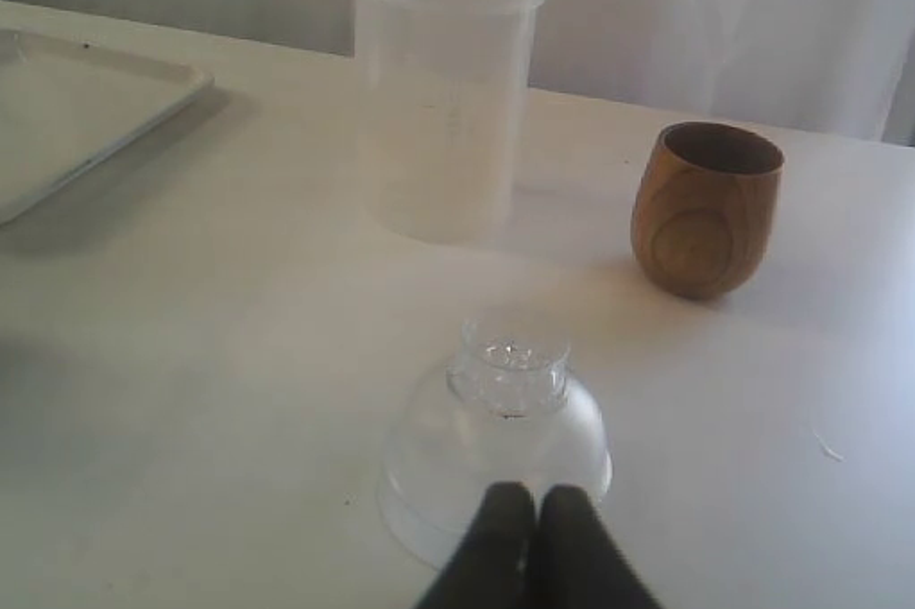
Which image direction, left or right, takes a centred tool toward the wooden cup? Right
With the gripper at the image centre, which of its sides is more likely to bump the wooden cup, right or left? Right
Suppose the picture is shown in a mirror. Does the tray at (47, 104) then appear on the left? No
